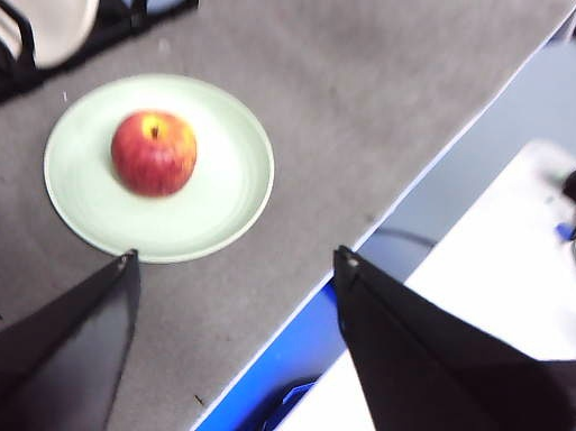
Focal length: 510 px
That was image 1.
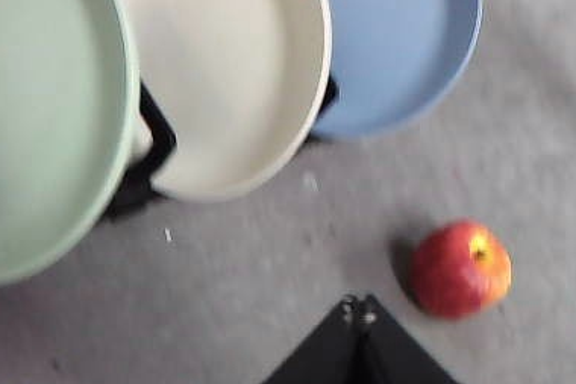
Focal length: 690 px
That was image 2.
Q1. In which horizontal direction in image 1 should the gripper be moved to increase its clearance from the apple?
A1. right

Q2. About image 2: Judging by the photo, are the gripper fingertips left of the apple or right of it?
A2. left

